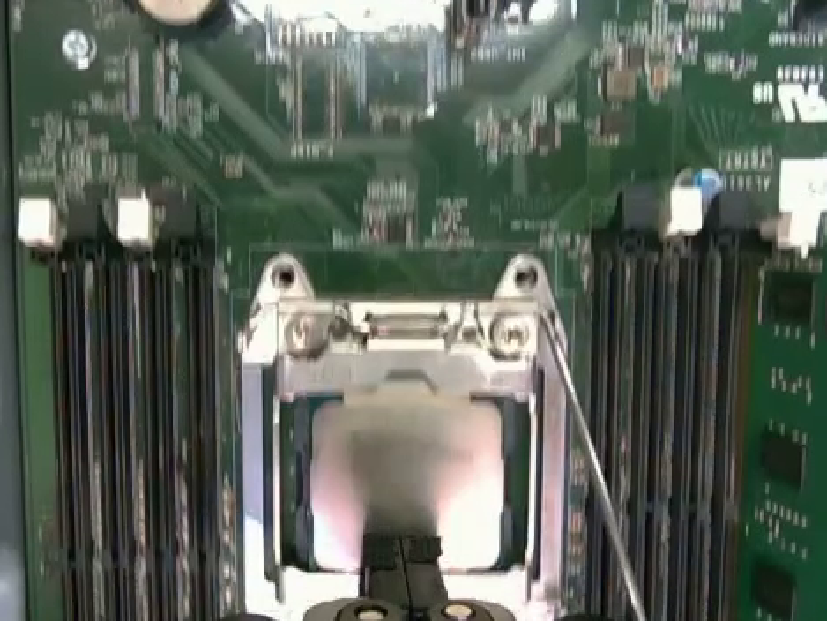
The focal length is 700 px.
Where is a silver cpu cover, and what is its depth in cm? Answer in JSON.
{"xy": [401, 417], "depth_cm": 15.7}
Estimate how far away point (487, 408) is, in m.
0.157
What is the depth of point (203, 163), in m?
0.161
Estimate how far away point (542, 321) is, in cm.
16.2
